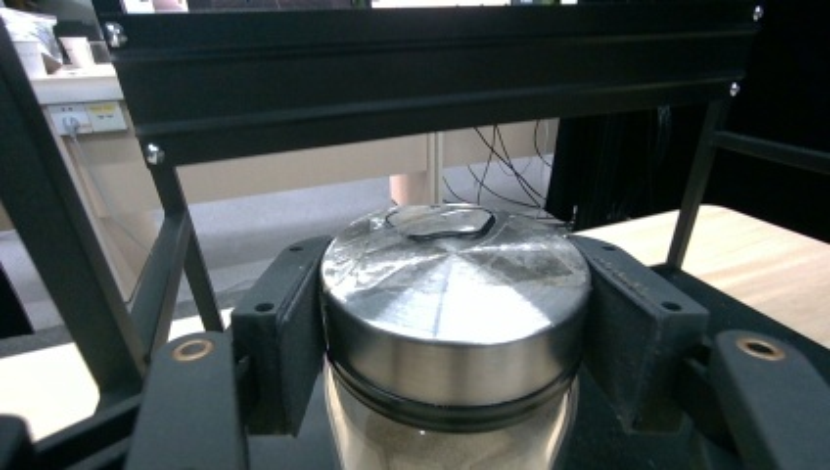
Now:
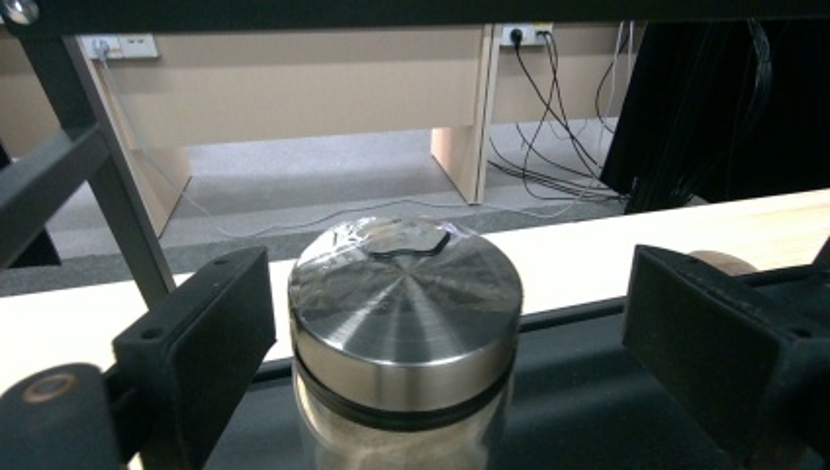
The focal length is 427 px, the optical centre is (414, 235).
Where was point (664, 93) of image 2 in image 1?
[588, 131]
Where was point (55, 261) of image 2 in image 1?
[29, 331]
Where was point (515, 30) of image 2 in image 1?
hidden
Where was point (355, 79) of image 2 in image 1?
hidden
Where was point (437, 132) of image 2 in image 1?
[395, 178]
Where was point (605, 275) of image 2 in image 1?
hidden
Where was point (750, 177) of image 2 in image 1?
[669, 197]
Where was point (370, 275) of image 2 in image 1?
moved
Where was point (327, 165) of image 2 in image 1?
[293, 217]
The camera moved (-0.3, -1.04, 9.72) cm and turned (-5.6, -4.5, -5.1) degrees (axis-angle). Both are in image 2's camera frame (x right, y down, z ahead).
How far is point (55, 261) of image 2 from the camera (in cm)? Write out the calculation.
Match in image 1: (29, 331)
Lens distortion: small
With the camera's turn undone = (29, 331) rotated by (5.6, 4.5, 5.1) degrees = (86, 253)
Disparity in x = 86 - 55 = 31 px
Pixels from centre = 86 - 414 = -328 px
Depth = (focal length · move right - pixels from centre · move ahead) / disparity = (427 · (-0.3) - (-328) · 9.72) / 31 = (-128.1 - (-3188.16)) / 31 = 3060.06 / 31 = 98.7 cm
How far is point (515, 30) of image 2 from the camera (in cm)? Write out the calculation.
Match in image 1: hidden, so can't triangulate
Depth ≈ 138.2 cm
